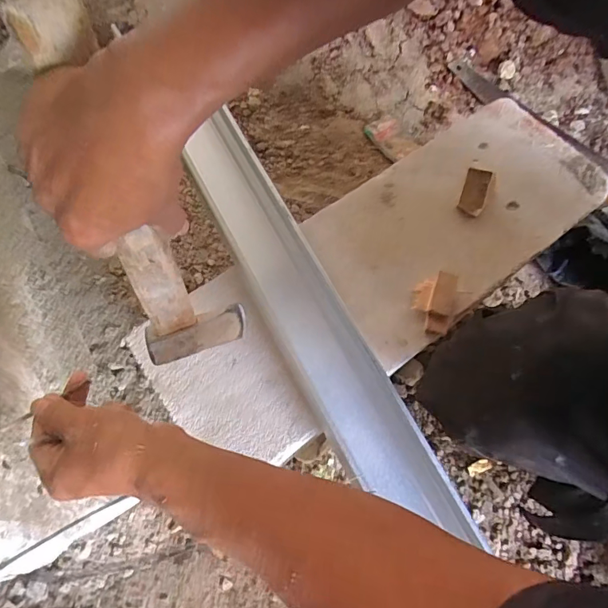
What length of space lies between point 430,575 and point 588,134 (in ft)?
2.886

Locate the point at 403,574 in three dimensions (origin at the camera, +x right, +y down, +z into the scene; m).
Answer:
(0.050, 0.137, 0.233)

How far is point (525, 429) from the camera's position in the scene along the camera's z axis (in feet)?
1.059

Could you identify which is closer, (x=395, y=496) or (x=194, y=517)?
(x=194, y=517)

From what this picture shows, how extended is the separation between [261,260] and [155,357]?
0.181 m

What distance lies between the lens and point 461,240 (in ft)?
1.665

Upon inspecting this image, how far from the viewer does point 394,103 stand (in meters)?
0.835

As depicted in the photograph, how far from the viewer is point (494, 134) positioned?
56.3 centimetres

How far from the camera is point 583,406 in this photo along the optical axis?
319 mm

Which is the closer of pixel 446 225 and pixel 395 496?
pixel 395 496

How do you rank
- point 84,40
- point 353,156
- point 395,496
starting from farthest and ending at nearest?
point 353,156
point 395,496
point 84,40

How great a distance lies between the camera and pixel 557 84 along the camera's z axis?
82.9cm

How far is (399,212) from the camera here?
51.2 cm

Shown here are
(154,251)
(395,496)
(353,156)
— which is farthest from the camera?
(353,156)

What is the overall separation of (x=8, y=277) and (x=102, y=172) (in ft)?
1.272

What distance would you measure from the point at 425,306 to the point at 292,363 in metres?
0.154

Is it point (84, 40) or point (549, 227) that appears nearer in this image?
point (84, 40)

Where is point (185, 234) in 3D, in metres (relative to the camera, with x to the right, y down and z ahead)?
(-0.209, -0.124, 0.739)

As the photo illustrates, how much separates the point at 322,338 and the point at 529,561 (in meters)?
0.451

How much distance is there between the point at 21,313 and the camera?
474 millimetres

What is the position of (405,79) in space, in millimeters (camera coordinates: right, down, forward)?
(201, -449, 826)

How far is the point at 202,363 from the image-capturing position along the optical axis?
45.2 cm

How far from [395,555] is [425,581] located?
0.68 inches
